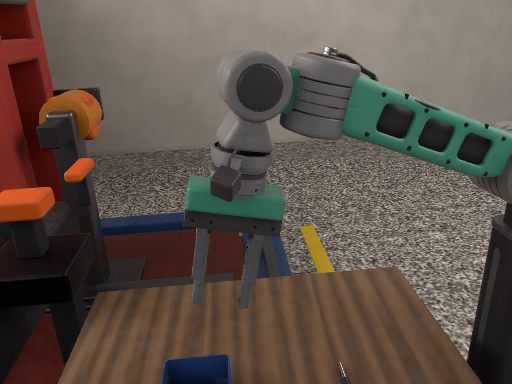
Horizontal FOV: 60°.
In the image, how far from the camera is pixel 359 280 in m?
1.15

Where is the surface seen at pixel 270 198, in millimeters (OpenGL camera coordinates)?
(16, -7, -499)

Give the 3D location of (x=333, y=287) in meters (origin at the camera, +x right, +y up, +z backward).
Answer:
(0.195, -0.240, -1.123)

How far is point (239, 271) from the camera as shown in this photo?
92.83 inches

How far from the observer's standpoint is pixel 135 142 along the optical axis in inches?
210.46

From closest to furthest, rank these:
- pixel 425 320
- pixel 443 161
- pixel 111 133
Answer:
1. pixel 443 161
2. pixel 425 320
3. pixel 111 133

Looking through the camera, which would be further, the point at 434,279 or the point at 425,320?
the point at 434,279

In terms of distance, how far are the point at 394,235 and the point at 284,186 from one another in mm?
1261

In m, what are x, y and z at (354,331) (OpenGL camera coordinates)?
(0.212, -0.301, -0.964)

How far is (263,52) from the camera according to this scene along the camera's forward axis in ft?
1.43

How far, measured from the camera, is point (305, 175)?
432.3 cm

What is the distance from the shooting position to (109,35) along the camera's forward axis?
4.90 meters

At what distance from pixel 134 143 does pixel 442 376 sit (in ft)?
16.23

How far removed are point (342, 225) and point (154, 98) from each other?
2.95 metres

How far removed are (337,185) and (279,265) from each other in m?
1.83

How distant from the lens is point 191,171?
4610mm

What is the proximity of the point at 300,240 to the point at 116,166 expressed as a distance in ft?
8.73

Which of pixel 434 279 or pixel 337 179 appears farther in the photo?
pixel 337 179

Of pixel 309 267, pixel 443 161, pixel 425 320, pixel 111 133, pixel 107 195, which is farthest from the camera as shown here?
pixel 111 133

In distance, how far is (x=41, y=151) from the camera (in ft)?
8.03

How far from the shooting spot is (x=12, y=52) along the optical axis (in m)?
1.98

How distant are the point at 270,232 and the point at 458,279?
2.37 m

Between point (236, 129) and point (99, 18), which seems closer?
point (236, 129)
